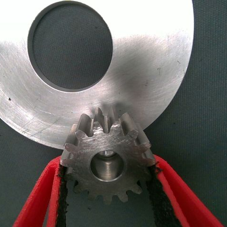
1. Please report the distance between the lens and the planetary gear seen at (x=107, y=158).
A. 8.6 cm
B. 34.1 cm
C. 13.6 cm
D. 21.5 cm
A
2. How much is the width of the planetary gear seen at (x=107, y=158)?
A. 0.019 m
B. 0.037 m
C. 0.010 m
B
